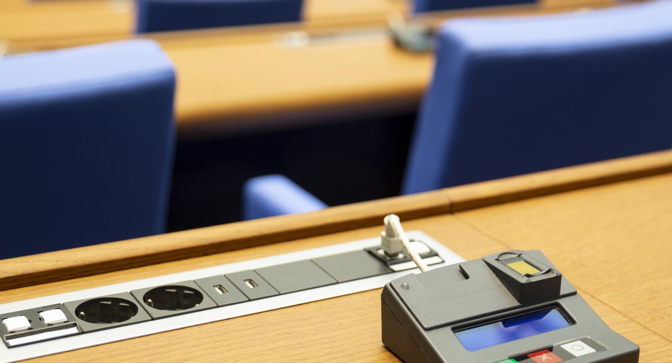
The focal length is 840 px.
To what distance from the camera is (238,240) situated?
62 centimetres

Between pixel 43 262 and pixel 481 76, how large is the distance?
521 mm

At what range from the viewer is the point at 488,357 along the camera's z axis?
0.46m

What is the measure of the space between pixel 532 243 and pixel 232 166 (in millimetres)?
891

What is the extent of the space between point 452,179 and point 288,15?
1.13 m

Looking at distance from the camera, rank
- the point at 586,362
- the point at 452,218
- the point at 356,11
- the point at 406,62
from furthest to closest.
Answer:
1. the point at 356,11
2. the point at 406,62
3. the point at 452,218
4. the point at 586,362

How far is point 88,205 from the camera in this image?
823 mm

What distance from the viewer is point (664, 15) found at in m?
1.03

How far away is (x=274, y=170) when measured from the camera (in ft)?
4.93

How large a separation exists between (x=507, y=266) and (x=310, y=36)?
1156 mm

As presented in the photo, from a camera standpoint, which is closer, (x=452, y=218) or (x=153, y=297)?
(x=153, y=297)

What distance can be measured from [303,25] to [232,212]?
52cm

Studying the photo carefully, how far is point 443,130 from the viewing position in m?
0.97

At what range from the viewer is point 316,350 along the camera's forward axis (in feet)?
1.63

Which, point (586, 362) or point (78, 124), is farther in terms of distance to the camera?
point (78, 124)

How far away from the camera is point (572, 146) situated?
1.04 meters

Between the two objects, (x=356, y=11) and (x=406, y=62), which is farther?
(x=356, y=11)

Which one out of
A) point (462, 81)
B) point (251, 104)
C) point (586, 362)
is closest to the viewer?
point (586, 362)

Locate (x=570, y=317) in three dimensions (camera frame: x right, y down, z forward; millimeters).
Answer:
(140, 81, 499)

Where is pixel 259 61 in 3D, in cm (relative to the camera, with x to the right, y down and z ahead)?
(-13, -20, 140)

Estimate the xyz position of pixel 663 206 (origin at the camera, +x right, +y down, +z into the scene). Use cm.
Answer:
(28, 2, 71)

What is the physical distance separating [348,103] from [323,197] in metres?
0.35

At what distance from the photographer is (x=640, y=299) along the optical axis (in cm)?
56
